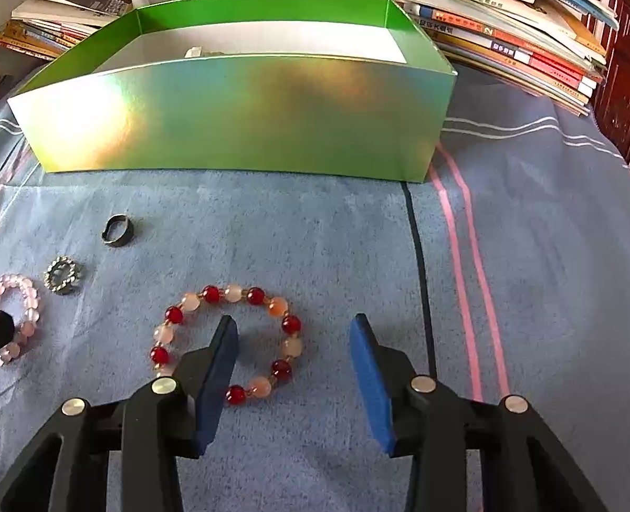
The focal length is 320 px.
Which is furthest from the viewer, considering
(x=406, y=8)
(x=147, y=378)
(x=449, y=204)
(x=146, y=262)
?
(x=406, y=8)

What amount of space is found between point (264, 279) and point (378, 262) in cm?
5.4

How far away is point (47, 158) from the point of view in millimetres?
168

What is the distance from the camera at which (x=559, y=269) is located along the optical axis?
0.499 feet

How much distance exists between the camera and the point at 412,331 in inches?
5.20

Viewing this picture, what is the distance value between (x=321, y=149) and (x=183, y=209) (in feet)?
0.27

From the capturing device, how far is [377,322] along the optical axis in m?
0.13

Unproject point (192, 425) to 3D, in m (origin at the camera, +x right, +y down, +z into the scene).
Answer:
(-0.028, 0.040, 0.065)

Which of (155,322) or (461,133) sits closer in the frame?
(155,322)

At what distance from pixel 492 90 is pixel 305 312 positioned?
0.28 m

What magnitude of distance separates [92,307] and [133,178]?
90 mm

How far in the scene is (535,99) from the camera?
0.25 meters

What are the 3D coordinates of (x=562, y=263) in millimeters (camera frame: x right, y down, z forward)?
(151, 7, 154)

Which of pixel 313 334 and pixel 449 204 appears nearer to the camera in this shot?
pixel 313 334

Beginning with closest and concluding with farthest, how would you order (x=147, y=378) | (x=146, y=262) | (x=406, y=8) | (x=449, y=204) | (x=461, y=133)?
1. (x=147, y=378)
2. (x=146, y=262)
3. (x=449, y=204)
4. (x=461, y=133)
5. (x=406, y=8)

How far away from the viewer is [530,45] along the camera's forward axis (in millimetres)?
230

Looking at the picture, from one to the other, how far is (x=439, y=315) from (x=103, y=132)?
208 millimetres

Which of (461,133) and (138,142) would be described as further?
(461,133)

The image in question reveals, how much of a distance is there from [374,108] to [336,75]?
25mm

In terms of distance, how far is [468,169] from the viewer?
0.18 m

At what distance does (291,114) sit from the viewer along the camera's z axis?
0.15 metres

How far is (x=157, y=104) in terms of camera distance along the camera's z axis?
14.0 cm

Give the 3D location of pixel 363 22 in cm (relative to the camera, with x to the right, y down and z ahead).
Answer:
(5.3, -23.2, 25.9)
